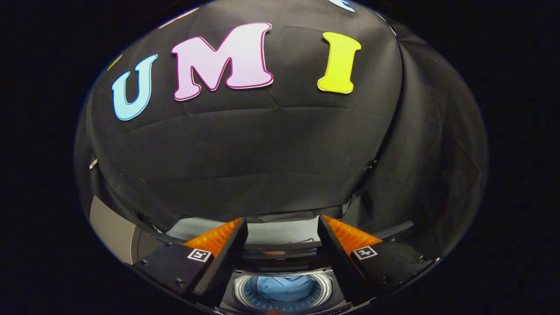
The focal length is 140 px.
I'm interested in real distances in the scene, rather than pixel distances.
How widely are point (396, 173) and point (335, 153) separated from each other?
34.0cm

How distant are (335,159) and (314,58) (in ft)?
1.654

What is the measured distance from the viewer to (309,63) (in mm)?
353

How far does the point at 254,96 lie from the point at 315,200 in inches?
28.68

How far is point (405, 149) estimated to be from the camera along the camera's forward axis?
0.467m

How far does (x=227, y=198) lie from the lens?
0.726m

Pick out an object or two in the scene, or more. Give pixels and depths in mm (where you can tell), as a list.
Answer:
- black cloth booth wall (262, 153): 568 mm
- grey panel (109, 227)
- raised lid (262, 229)
- washing machine (280, 262)

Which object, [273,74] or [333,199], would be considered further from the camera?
[333,199]

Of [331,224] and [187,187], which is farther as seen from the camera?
[187,187]

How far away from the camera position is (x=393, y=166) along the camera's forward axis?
54.6 centimetres

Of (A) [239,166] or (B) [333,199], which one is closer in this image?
(A) [239,166]

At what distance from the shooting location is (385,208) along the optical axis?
60.6cm

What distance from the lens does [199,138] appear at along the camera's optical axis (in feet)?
1.566

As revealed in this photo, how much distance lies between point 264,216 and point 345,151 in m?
0.742

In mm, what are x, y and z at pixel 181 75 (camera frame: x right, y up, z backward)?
(-345, 347, -296)

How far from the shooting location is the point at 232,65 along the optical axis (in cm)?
32.5

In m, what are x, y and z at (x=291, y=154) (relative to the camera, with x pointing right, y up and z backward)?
(0.034, 0.043, -0.592)

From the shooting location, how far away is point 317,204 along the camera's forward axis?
2.913ft
